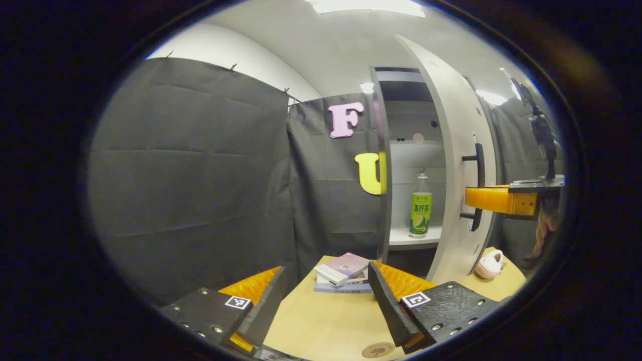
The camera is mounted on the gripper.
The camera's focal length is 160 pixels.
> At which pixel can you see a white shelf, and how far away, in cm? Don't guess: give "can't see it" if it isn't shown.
(408, 238), 42.9 cm
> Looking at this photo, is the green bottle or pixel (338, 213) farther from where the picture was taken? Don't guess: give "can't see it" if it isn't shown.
pixel (338, 213)
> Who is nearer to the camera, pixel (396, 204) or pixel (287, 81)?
pixel (396, 204)
